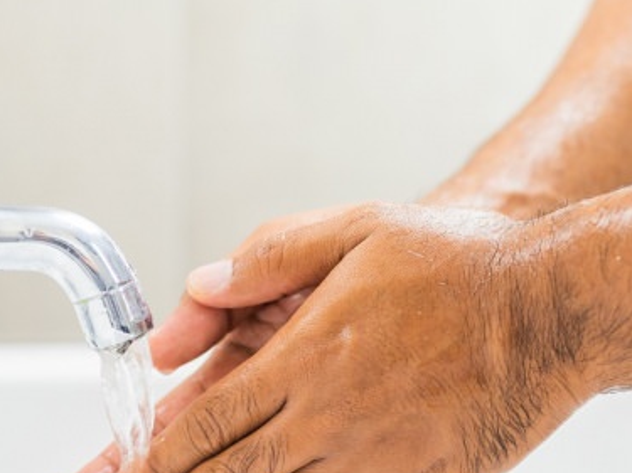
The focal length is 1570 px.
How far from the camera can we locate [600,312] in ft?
1.83

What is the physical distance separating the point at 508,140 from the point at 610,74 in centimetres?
8

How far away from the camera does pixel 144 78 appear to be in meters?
1.16

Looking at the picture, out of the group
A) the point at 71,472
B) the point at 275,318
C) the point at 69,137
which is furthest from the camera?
the point at 69,137

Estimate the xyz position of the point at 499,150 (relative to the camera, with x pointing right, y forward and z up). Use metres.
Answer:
(0.10, 0.88, 0.05)

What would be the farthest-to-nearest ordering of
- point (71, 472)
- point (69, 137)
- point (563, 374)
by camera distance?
point (69, 137) → point (71, 472) → point (563, 374)

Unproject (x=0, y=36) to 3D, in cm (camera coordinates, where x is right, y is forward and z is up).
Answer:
(-23, 114, 14)

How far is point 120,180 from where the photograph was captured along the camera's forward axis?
117cm

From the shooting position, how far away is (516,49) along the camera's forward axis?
1.31 meters

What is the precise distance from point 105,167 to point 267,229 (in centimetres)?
43

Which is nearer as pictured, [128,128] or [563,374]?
[563,374]

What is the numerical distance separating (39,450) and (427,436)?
357 mm

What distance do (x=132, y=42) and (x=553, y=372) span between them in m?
0.65

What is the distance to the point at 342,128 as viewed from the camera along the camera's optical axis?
130 cm

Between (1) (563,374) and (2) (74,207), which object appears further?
(2) (74,207)

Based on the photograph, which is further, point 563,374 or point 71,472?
point 71,472

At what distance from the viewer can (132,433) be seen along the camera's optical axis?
648 mm

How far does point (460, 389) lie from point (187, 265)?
70 cm

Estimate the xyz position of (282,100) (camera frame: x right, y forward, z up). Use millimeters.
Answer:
(-27, 1279, 111)

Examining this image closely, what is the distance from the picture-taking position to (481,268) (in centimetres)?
59

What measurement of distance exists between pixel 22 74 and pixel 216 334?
46 centimetres

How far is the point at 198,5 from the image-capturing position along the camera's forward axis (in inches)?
49.8

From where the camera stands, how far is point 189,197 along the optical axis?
1.28 metres
